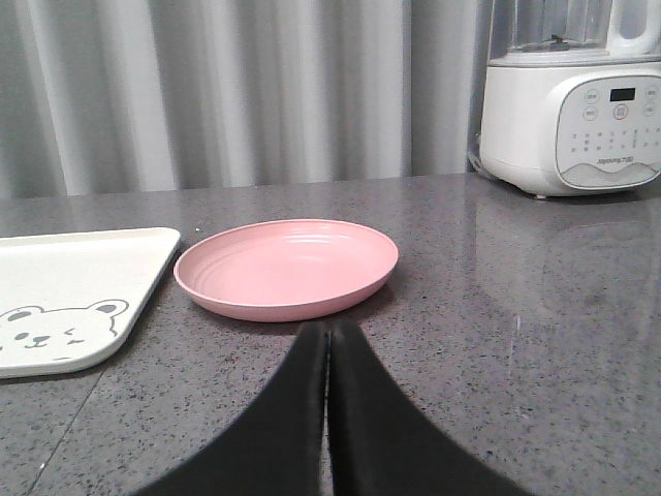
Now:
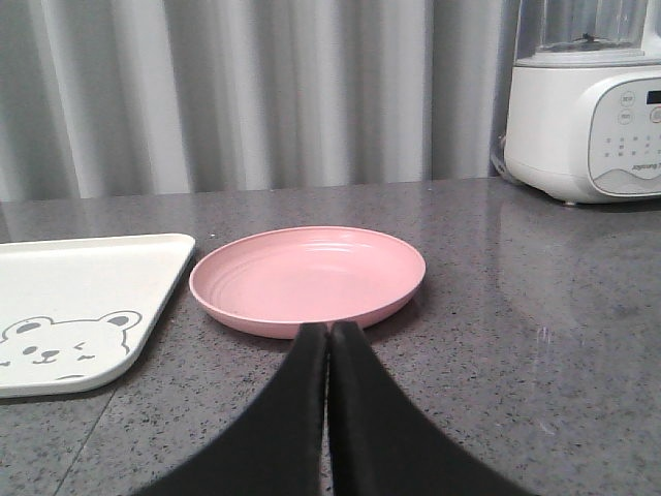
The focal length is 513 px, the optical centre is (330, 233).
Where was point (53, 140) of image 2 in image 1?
[40, 139]
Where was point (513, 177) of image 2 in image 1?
[488, 172]
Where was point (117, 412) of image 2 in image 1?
[106, 390]
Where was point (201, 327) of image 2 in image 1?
[186, 313]
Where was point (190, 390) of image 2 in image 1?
[175, 369]
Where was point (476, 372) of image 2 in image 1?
[442, 348]
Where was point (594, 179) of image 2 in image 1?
[561, 173]
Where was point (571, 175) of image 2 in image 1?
[541, 169]
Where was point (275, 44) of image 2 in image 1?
[258, 45]
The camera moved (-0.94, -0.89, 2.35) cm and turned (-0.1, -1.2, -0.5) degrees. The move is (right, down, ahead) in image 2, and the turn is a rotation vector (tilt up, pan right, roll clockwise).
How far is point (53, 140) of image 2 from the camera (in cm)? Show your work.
In image 1: (40, 139)
Lens distortion: small
With the camera's turn undone = (40, 139) rotated by (0.1, 1.2, 0.5) degrees = (55, 137)
Parallax in y = 137 - 140 = -3 px, too small to triangulate
Estimated depth ~ 79.7 cm
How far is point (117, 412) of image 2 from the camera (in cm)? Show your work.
In image 1: (106, 390)
Lens distortion: small
With the camera's turn undone = (106, 390) rotated by (0.1, 1.2, 0.5) degrees = (117, 386)
Parallax in y = 386 - 412 = -26 px
Pixels from centre = 386 - 233 = 153 px
Depth = (focal length * move down - pixels from centre * move ahead) / parallax = (513 * (-0.89) - 153 * 2.35) / (-26) = (-456.57 - 359.55) / (-26) = -816.12 / (-26) = 31.4 cm
